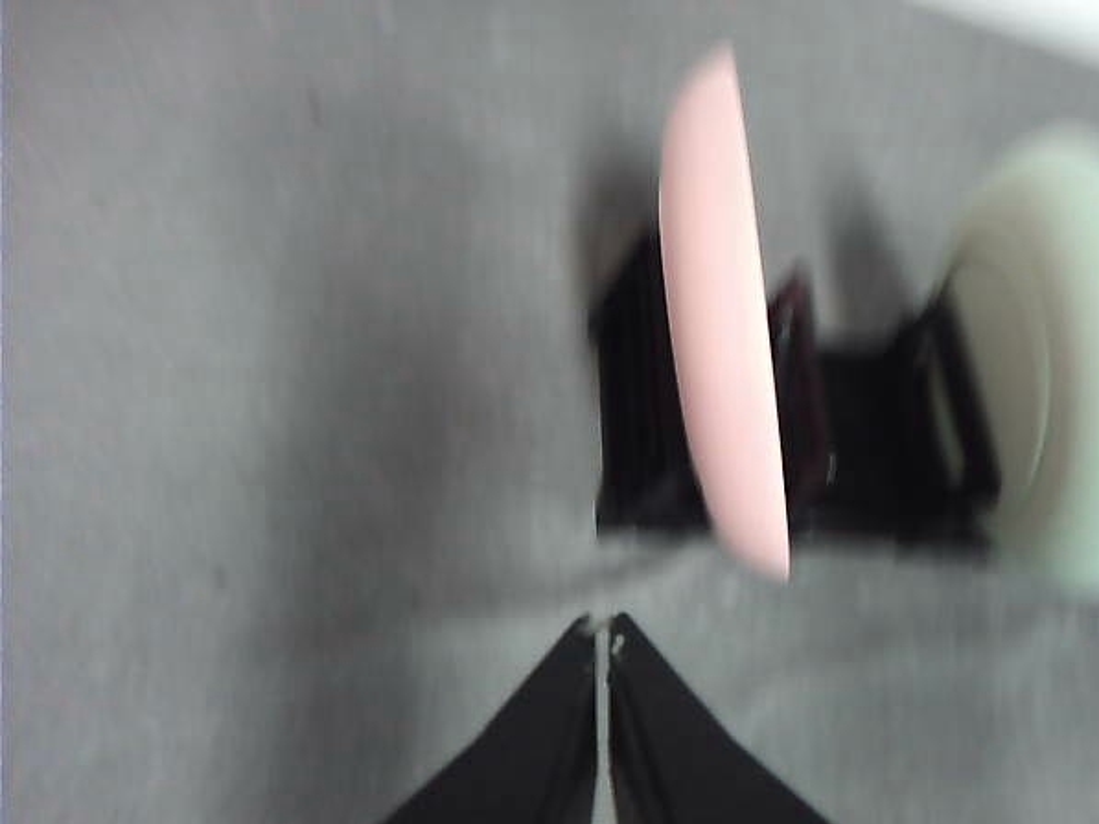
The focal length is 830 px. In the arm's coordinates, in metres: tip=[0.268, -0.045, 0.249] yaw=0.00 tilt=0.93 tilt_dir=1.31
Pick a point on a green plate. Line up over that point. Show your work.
Green plate: pixel (1075, 359)
Where the gripper would land: (410, 820)
Error right in the picture ≈ 0.187 m
Error up in the picture ≈ 0.131 m
Picture right, in the arm's axes = (cos(yaw), sin(yaw)) = (cos(0.00), sin(0.00)) = (1.000, 0.000)
Picture up, in the arm's axes = (-sin(yaw), cos(yaw)) = (0.000, 1.000)
Move = error right × picture right + error up × picture up = 0.187 × (1.000, 0.000) + 0.131 × (0.000, 1.000) = (0.187, 0.131) m
Target = tip + move = (0.268, -0.045) + (0.187, 0.131) = (0.455, 0.086) m
Distance to move = √(0.187² + 0.131²) = 0.228 m
Lined up to begin with (within 0.02 m)? 0.228 ≥ 0.02, so no
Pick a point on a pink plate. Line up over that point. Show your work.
Pink plate: pixel (720, 311)
Where the gripper would land: (410, 820)
Error right in the picture ≈ 0.056 m
Error up in the picture ≈ 0.122 m
Picture right, in the arm's axes = (cos(yaw), sin(yaw)) = (cos(0.00), sin(0.00)) = (1.000, 0.000)
Picture up, in the arm's axes = (-sin(yaw), cos(yaw)) = (0.000, 1.000)
Move = error right × picture right + error up × picture up = 0.056 × (1.000, 0.000) + 0.122 × (0.000, 1.000) = (0.056, 0.122) m
Target = tip + move = (0.268, -0.045) + (0.056, 0.122) = (0.324, 0.077) m
Distance to move = √(0.056² + 0.122²) = 0.134 m
Lined up to begin with (within 0.02 m)? 0.134 ≥ 0.02, so no
